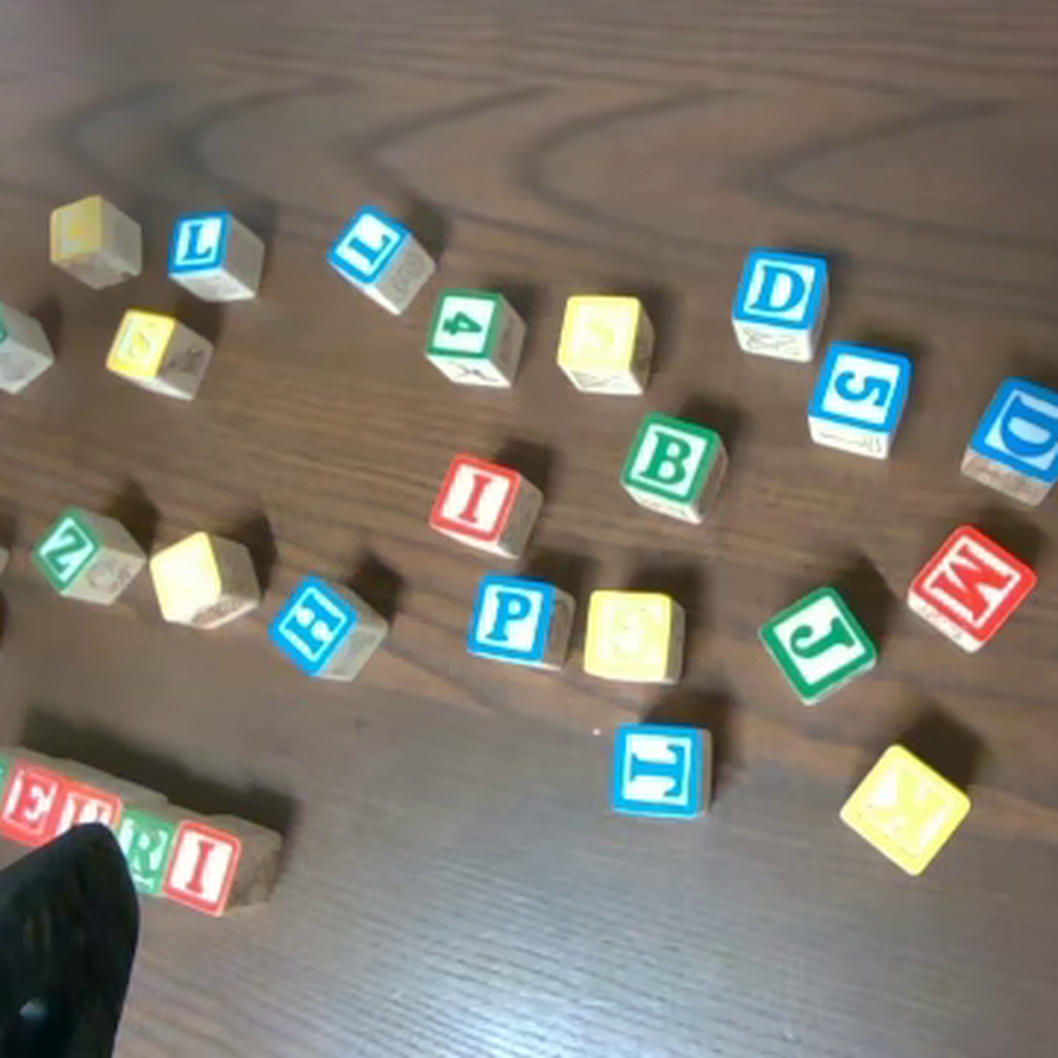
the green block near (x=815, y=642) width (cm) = 3.0
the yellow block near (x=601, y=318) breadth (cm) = 3.0
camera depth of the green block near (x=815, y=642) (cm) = 32.6
